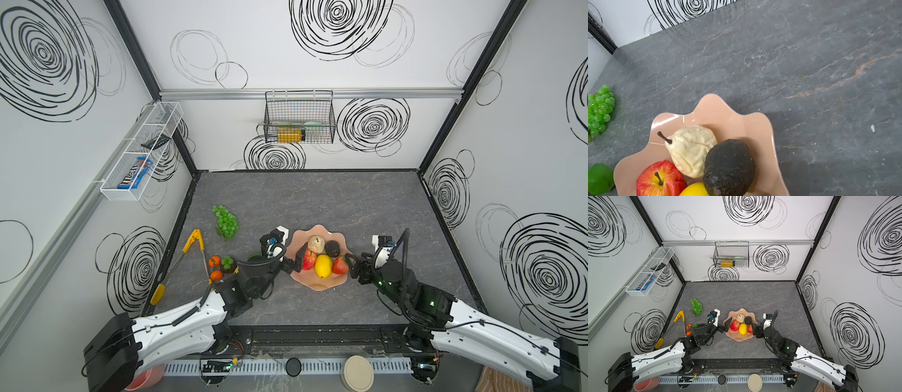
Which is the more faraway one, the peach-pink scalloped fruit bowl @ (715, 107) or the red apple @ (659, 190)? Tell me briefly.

The peach-pink scalloped fruit bowl, I'd say.

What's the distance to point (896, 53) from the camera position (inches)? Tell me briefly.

Roughly 12.6 inches.

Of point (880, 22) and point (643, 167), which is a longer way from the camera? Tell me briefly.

Point (880, 22), by depth.

